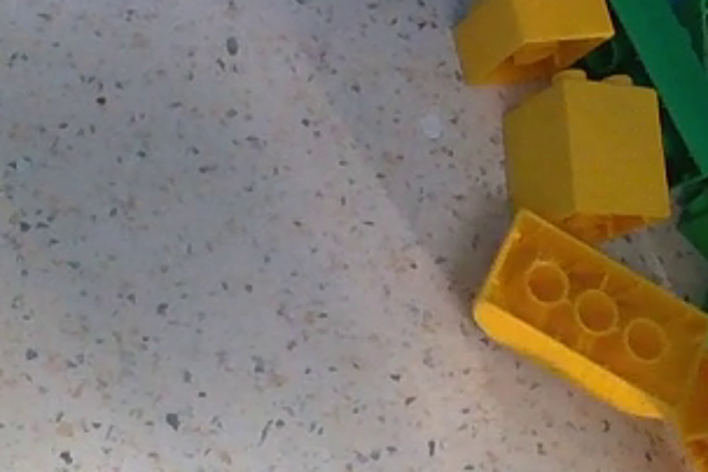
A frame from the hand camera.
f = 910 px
<question>If this photo were flipped left-to-right, on which side would the yellow lego at (559,302) appear, left or right?
[A] left
[B] right</question>
<answer>A</answer>
<question>The yellow lego at (559,302) sits toward which compass direction, east or west, if this photo was taken with the camera level and looking north?
[A] west
[B] east</question>
<answer>B</answer>
